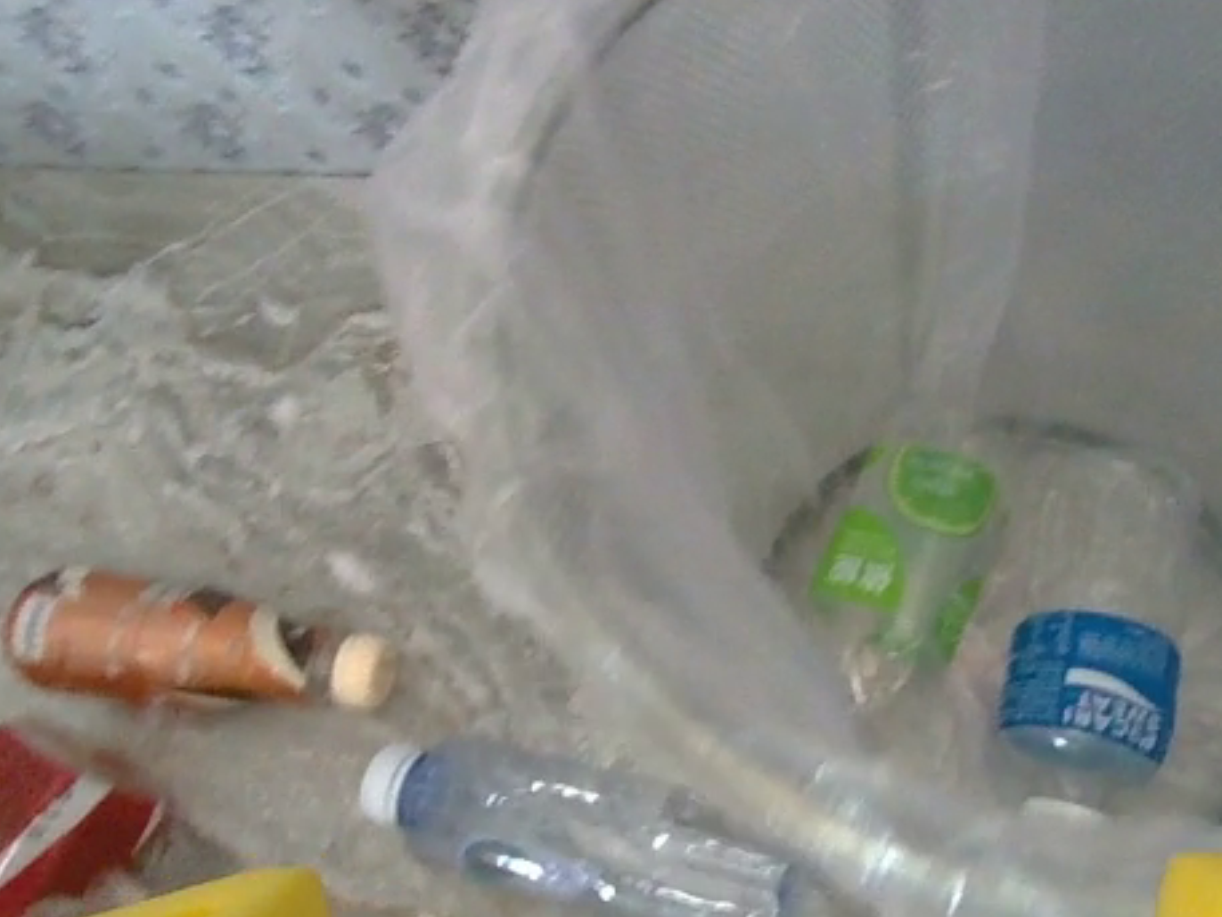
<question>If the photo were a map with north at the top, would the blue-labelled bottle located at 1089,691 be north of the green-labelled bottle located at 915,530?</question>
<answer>no</answer>
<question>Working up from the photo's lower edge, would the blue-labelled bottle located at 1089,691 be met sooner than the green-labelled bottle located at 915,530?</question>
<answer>yes</answer>
